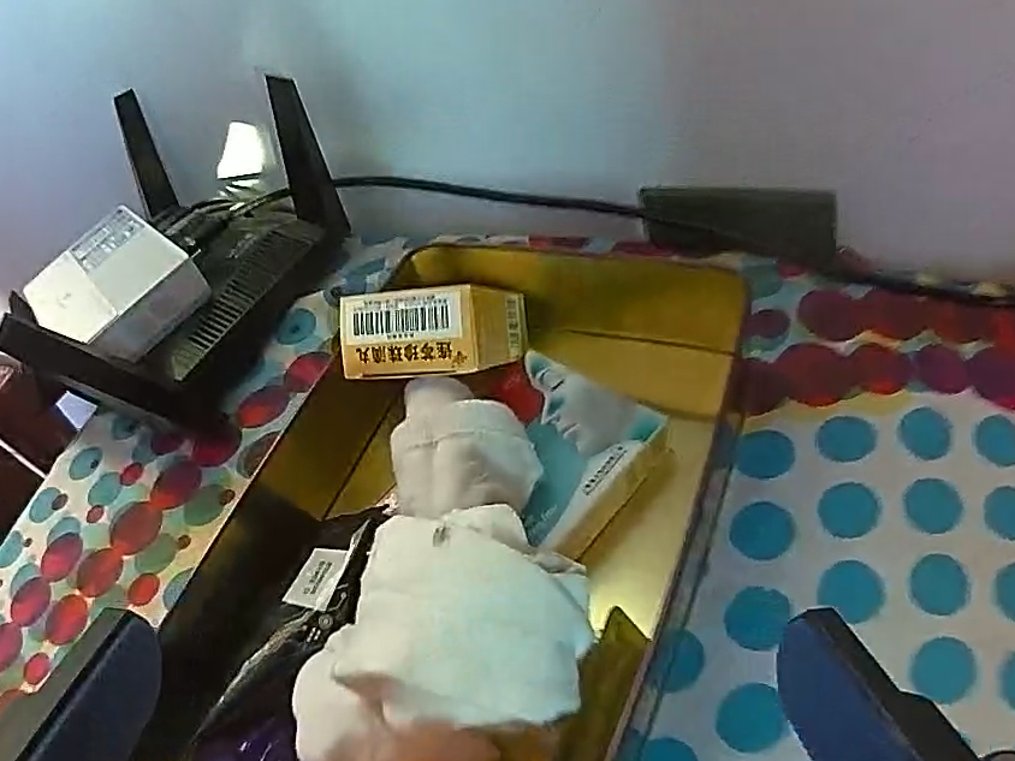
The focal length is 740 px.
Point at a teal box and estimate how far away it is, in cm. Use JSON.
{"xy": [610, 446], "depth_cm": 26.1}
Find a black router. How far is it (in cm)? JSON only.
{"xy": [195, 296], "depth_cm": 36.8}
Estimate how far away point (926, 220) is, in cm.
29.9
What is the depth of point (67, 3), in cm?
38.2
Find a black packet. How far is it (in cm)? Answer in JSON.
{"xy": [303, 608], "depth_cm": 24.1}
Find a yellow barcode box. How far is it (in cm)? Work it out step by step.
Location: (429, 332)
Endpoints: (427, 288), (435, 374)
Span in the image = √((435 - 427)² + (374 - 288)²) = 86 px
Real span ≈ 3.0 cm
Depth = focal length · real span / span in the image = 740 · 3.0 / 86 = 25.8 cm
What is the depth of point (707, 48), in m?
0.287
